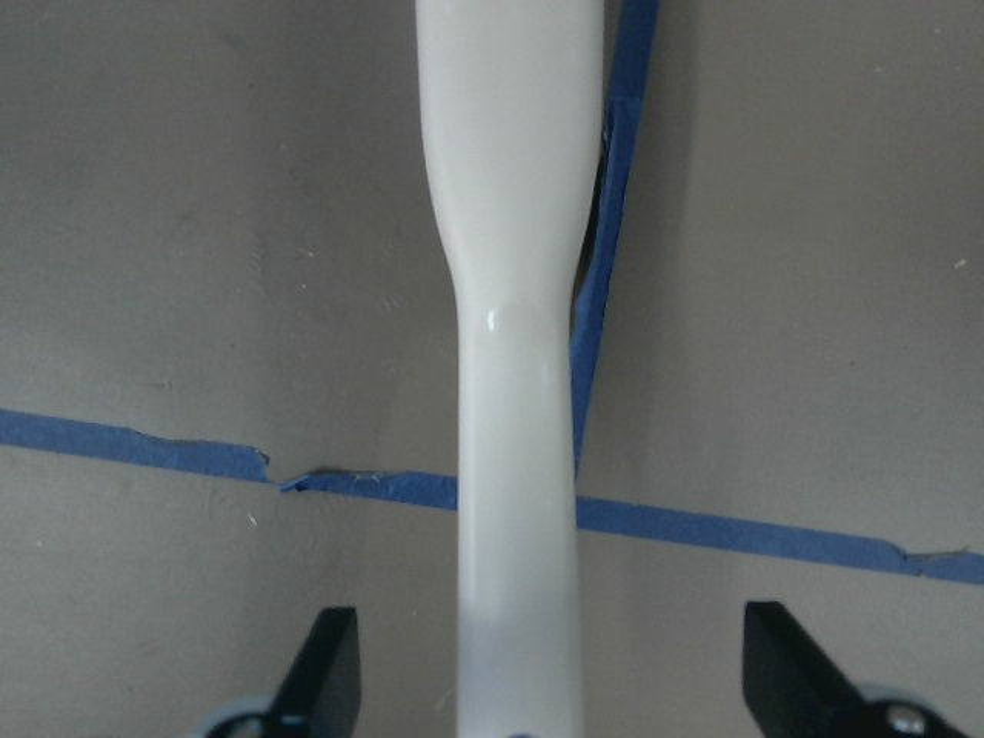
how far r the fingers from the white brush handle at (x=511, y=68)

~4.7 in.

